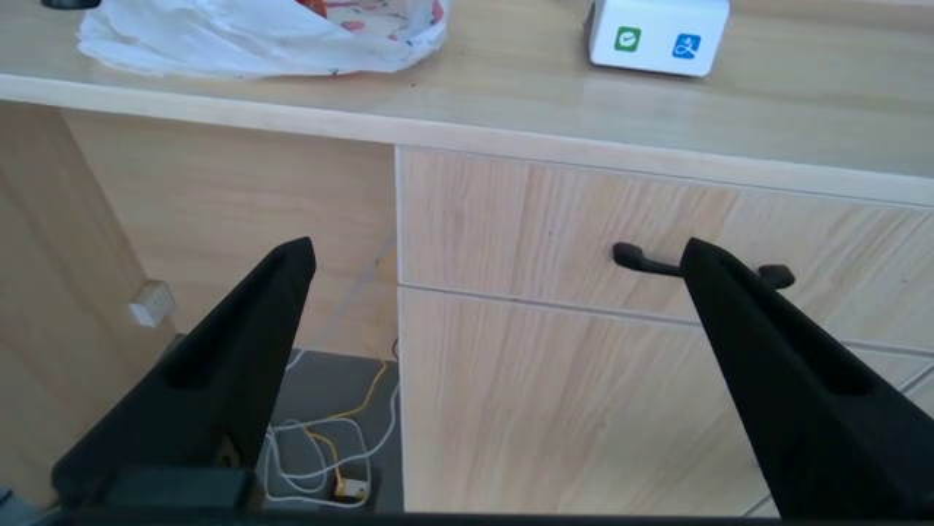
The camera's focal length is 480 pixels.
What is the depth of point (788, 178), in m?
0.30
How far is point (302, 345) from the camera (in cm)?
125.9
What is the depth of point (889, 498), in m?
0.07
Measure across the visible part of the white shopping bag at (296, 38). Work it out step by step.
Actual size: about 26.3 cm
Edges: (79, 38), (444, 38)
Size in the image = 444 - 79 = 365 px
